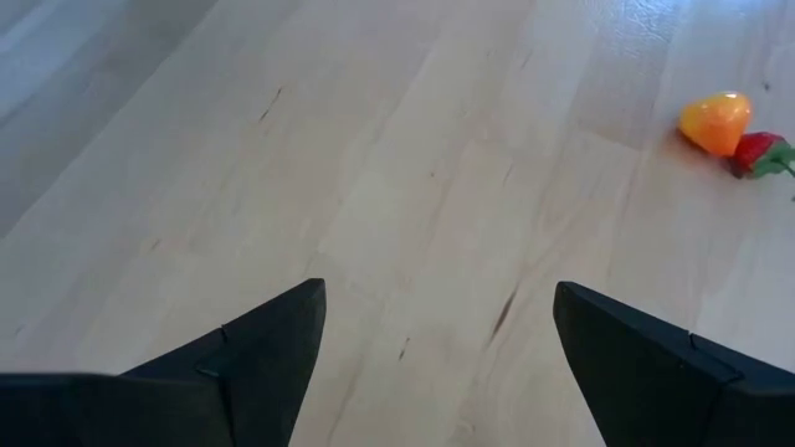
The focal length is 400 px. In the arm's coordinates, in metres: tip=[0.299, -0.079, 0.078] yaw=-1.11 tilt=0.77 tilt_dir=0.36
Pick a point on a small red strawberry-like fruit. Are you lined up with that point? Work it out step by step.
Small red strawberry-like fruit: pixel (763, 157)
Where the gripper would land, going straight down: (405, 342)
Error right in the image ≈ 0.197 m
Error up in the image ≈ 0.098 m
Image right, in the arm's axes = (cos(yaw), sin(yaw)) = (cos(-1.11), sin(-1.11)) = (0.445, -0.896)
Image up, in the arm's axes = (-sin(yaw), cos(yaw)) = (0.896, 0.445)
Move = error right * image right + error up * image up = 0.197 * (0.445, -0.896) + 0.098 * (0.896, 0.445) = (0.175, -0.133) m
Goal = tip + move = (0.299, -0.079) + (0.175, -0.133) = (0.474, -0.212) m
Length of the move = sqrt(0.175^2 + (-0.133)^2) = 0.220 m
Lined up (within 0.02 m)? 0.220 >= 0.02, so no
